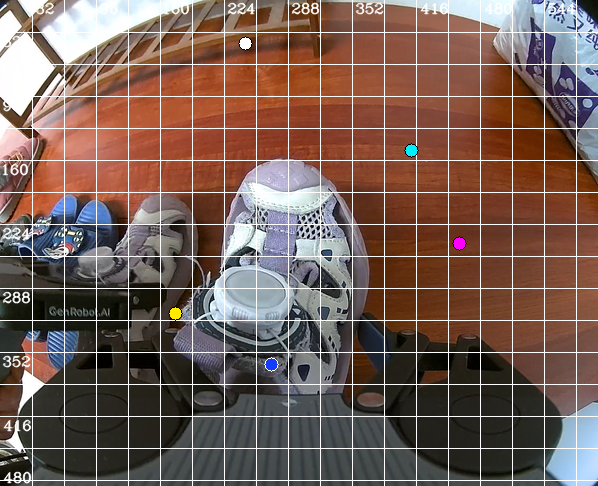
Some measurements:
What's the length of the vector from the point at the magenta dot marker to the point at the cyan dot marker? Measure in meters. 0.106
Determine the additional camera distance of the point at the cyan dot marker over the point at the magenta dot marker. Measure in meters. 0.036
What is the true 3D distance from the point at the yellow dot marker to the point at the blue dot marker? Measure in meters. 0.181
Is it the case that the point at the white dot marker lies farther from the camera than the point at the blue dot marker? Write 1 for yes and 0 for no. 1
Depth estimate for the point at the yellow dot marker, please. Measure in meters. 0.231
